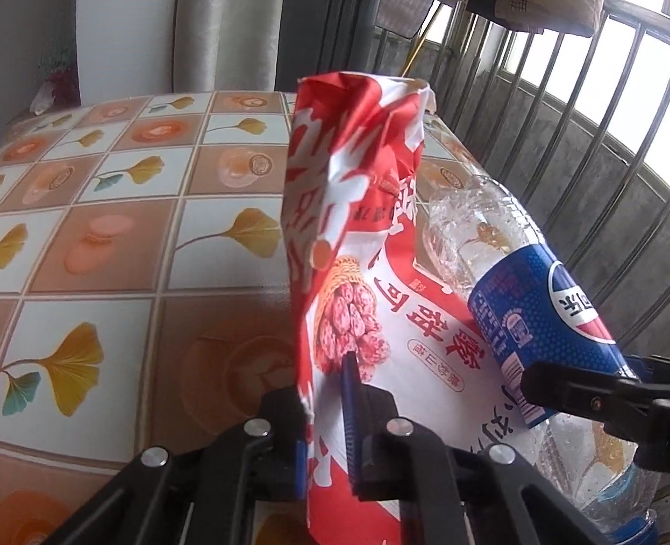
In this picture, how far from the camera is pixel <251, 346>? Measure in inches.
6.1
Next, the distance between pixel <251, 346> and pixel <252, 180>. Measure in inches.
6.2
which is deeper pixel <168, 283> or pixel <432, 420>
pixel <168, 283>
